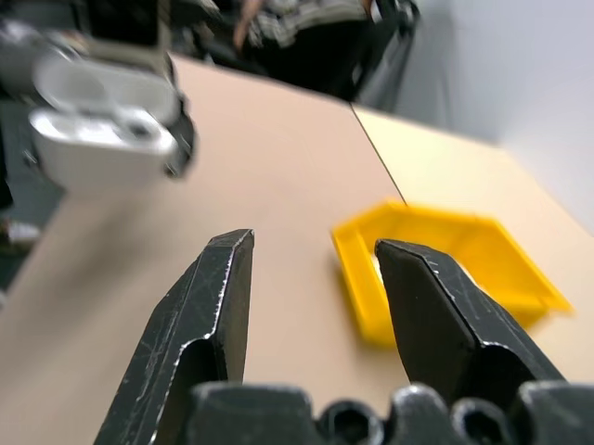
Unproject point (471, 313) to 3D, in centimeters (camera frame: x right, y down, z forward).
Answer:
(3.0, 1.6, 6.1)

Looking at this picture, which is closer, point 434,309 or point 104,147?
point 434,309

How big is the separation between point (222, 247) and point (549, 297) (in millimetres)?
330

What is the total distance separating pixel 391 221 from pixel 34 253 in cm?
28.9

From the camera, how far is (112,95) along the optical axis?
14.8cm

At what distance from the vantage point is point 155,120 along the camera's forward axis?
15.3 cm

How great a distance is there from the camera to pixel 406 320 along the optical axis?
0.260 ft

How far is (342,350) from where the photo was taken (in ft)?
0.91

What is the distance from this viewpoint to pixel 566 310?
29.9 centimetres

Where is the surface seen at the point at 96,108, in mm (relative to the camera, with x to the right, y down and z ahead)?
(-80, -45, 146)

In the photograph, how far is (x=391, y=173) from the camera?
56.2 cm

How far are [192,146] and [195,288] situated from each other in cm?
14.5

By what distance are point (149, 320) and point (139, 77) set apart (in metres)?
0.13

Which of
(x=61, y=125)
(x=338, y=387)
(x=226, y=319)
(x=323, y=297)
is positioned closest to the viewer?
(x=226, y=319)

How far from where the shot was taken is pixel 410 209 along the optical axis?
1.091 feet

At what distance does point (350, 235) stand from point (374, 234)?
0.03 metres

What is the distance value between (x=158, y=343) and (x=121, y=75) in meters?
0.13

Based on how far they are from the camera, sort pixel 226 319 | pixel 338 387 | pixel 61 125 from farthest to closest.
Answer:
pixel 338 387 → pixel 61 125 → pixel 226 319

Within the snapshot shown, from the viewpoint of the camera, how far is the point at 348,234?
331mm

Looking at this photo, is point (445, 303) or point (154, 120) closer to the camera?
point (445, 303)

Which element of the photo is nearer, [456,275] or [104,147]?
[456,275]

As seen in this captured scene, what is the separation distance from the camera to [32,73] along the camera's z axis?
15.7 centimetres

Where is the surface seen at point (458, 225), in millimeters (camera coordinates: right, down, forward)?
(163, 5, 361)
